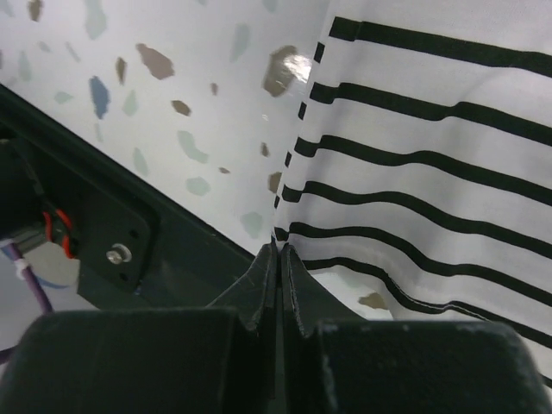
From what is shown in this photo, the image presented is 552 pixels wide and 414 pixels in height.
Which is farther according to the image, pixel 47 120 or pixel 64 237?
pixel 64 237

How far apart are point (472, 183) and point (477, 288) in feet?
0.16

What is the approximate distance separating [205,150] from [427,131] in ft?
0.33

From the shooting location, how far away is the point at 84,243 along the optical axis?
21.7 cm

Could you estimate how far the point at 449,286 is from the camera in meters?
0.15

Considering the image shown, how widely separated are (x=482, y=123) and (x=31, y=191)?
0.23m

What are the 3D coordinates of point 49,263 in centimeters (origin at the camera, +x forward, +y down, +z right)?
(26.1, 4.0, -18.1)

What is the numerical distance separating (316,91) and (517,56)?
6.7cm

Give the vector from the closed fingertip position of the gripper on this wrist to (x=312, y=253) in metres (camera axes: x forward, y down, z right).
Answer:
(0.015, 0.002, 0.016)

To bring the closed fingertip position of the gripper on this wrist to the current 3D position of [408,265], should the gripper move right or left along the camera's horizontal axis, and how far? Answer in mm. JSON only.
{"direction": "right", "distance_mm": 57}

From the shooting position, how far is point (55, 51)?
173 millimetres

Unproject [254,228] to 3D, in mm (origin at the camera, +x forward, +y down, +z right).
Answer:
(175, 8, -14)

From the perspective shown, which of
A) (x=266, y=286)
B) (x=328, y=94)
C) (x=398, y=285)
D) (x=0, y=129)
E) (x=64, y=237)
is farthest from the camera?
(x=64, y=237)

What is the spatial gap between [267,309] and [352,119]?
8.5cm

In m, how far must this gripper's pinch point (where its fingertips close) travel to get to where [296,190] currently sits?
0.03

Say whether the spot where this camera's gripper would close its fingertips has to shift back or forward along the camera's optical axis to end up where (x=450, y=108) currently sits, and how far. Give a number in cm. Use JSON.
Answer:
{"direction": "back", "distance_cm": 2.9}

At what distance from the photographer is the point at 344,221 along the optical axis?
0.15m

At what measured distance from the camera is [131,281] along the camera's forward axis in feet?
0.72

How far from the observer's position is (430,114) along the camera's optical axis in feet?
0.40

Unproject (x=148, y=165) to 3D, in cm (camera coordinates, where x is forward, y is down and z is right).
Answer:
(18.3, -2.6, -7.3)

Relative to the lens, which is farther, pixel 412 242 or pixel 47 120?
pixel 47 120

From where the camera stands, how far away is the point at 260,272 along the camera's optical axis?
0.11 m

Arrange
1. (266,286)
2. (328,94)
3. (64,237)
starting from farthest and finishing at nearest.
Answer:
(64,237), (328,94), (266,286)

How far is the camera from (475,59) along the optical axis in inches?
4.38

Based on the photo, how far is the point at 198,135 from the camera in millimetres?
163

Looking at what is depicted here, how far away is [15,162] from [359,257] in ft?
0.64

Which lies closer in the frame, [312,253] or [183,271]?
[312,253]
